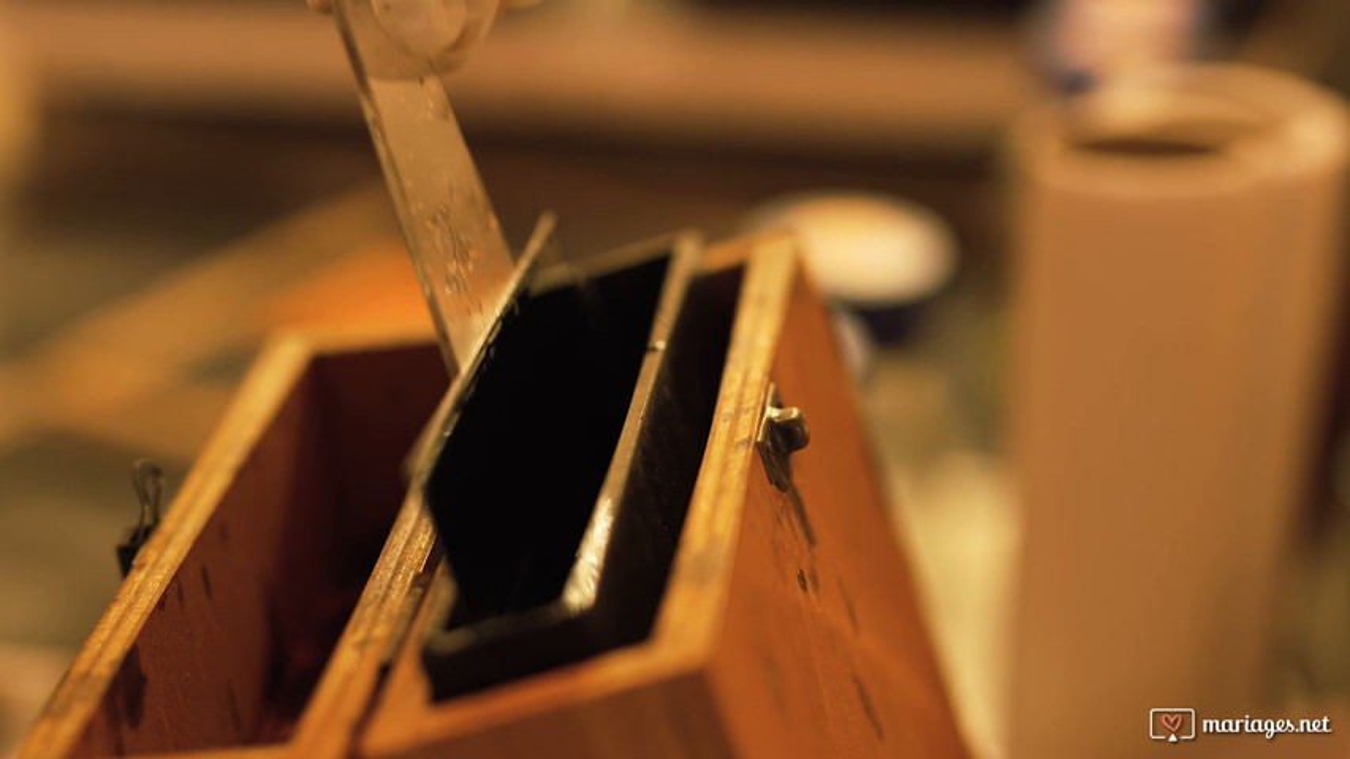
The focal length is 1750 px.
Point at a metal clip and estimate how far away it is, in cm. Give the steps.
Location: (149, 511)
Edges: (125, 576), (154, 462)
Apparent span = √((154 - 125)² + (576 - 462)²) = 118 px
Real span ≈ 3.0 cm
Distance from the camera = focal length × real span / apparent span = 1750 × 3.0 / 118 = 44.5 cm
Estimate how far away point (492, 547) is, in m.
0.37
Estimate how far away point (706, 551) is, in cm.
35.5
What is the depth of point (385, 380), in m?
0.51
